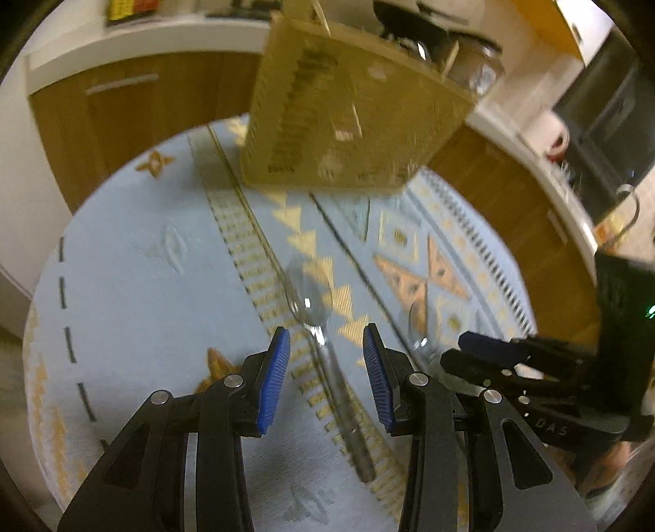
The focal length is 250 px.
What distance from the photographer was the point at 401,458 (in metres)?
0.143

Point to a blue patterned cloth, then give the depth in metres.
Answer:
[135, 286], 0.136 metres

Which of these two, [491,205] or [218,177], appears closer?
[218,177]

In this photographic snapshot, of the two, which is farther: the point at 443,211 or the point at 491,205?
the point at 491,205

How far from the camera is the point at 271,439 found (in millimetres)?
126

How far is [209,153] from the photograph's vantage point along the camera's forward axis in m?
0.209

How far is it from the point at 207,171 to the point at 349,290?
165 millimetres

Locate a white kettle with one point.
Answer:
(552, 135)

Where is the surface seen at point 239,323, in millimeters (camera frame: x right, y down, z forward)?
(-57, 33, 154)

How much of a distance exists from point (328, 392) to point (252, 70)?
0.449 metres

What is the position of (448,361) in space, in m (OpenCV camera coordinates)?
(0.085, 0.063, 0.154)

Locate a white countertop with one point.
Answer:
(143, 37)

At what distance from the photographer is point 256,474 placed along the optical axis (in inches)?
4.38

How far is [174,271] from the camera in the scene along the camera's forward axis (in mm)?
152

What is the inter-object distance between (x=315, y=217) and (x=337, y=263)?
0.152 ft

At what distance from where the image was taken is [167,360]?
0.125 meters

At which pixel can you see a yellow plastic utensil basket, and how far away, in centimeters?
[347,123], 16.4 centimeters

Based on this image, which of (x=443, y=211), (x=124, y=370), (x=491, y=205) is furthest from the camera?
(x=491, y=205)

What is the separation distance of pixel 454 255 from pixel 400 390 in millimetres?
236

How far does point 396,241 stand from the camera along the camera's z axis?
0.239 m

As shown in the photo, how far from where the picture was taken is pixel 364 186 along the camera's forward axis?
241 mm
